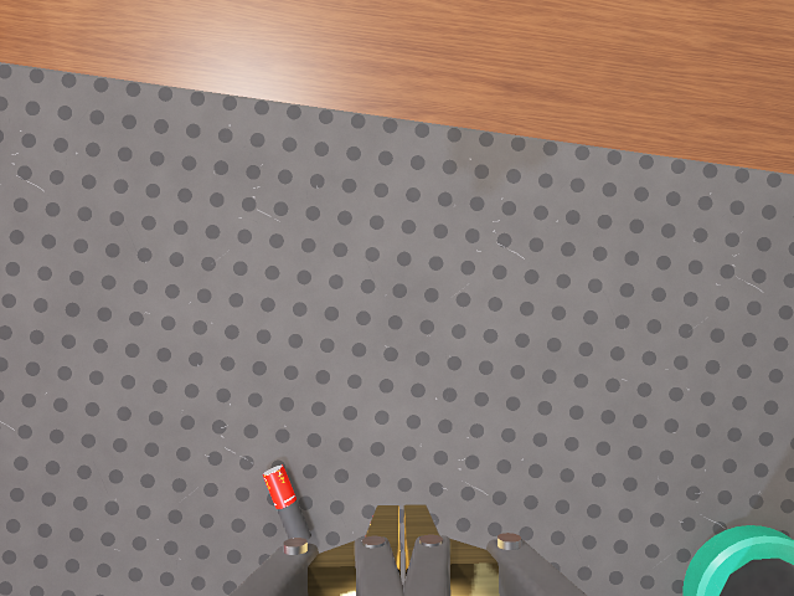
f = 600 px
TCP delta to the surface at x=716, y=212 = Right: 8.2 inches, then up: 4.6 inches, then forward: 9.8 inches.
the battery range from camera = 15.2 inches.
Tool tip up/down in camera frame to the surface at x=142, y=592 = Down.
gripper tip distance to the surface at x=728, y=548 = 13.1 inches.
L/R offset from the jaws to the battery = Left: 2.8 inches.
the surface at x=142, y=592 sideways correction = Left: 6.8 inches.
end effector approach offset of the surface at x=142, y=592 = 10.1 inches.
